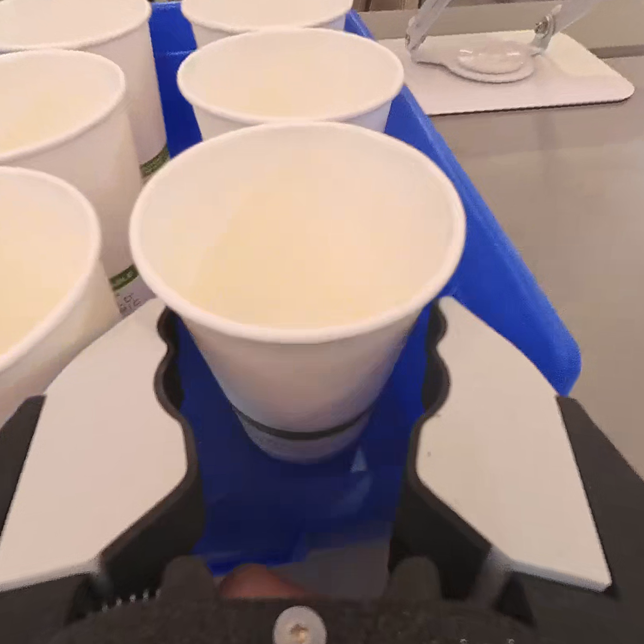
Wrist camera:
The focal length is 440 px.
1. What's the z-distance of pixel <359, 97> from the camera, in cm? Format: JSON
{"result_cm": 17.5}
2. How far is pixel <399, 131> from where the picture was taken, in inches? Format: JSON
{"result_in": 7.4}
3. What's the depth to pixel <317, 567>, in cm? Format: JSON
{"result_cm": 16.3}
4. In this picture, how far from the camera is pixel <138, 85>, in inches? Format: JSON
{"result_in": 9.3}
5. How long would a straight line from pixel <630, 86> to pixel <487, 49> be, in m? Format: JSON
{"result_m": 0.133}
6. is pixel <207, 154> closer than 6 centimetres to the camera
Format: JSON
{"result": false}
